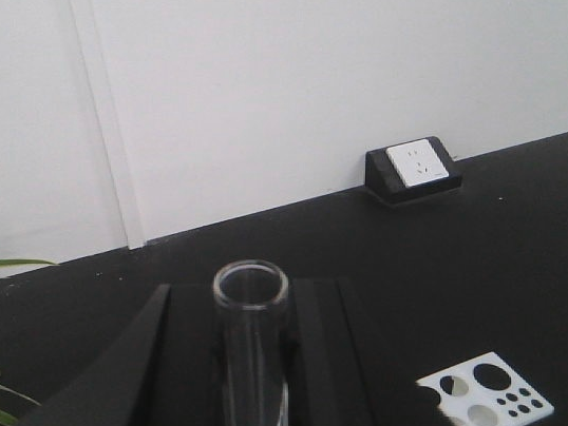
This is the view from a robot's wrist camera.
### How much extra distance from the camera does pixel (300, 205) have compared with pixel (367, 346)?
84.0 cm

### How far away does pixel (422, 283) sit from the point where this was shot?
73.9 cm

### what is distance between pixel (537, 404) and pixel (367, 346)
43.9 cm

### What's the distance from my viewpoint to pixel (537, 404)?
46.2 cm

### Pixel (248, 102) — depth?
81.5 cm

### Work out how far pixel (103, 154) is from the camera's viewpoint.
75.8 cm

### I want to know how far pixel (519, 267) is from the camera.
76.0 cm

